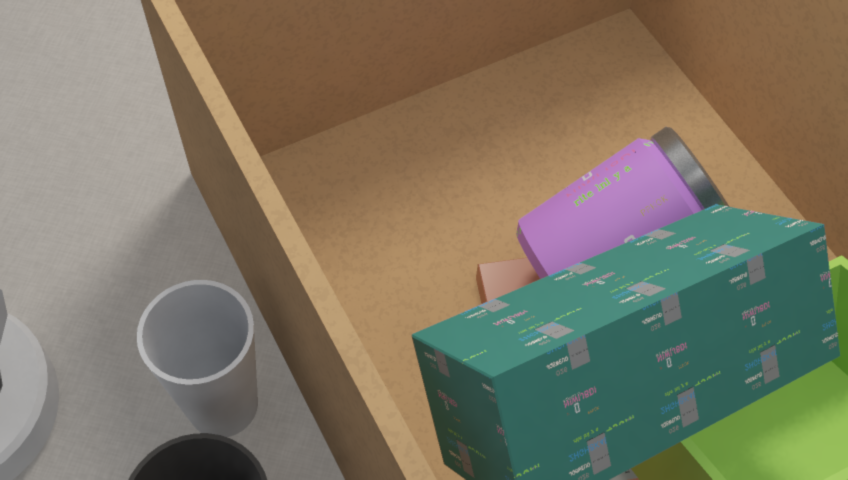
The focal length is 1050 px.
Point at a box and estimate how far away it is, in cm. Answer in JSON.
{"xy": [630, 348], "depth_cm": 46.0}
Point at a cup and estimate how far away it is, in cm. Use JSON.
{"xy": [203, 347], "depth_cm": 67.0}
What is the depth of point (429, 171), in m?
0.79
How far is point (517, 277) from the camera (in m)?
0.72
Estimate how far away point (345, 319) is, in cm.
48.5
